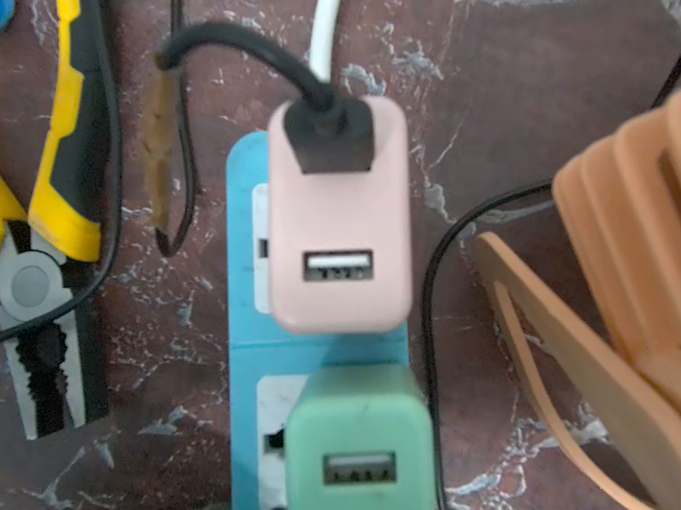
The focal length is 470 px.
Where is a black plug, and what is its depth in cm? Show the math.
Position in the image: (329, 134)
Edge pixels: (286, 136), (372, 133)
Span in the image = √((372 − 286)² + (136 − 133)²) = 86 px
True span ≈ 1.4 cm
Depth = focal length × true span / span in the image = 470 × 1.4 / 86 = 7.7 cm
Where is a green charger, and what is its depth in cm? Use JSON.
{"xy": [357, 429], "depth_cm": 8.1}
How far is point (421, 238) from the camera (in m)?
0.16
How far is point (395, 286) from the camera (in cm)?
8.3
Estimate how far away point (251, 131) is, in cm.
16.5
